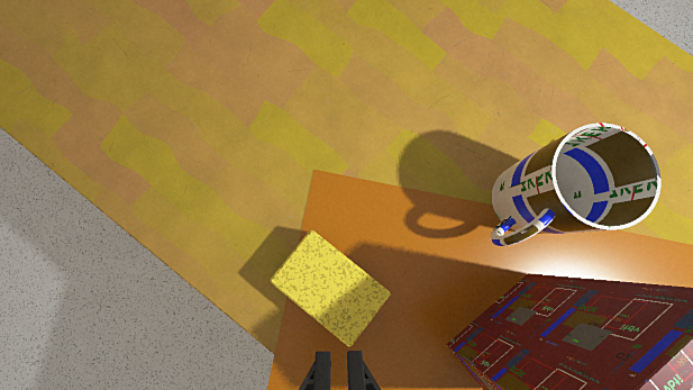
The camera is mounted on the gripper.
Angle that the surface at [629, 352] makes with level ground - 90 degrees
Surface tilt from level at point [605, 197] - 88 degrees
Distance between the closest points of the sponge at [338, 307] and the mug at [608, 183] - 10.8 cm
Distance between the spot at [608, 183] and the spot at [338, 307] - 27.6 cm
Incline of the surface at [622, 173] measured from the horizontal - 89 degrees
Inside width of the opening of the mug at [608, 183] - 8.1 cm
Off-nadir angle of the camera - 12 degrees
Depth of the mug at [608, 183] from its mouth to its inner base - 9.7 cm
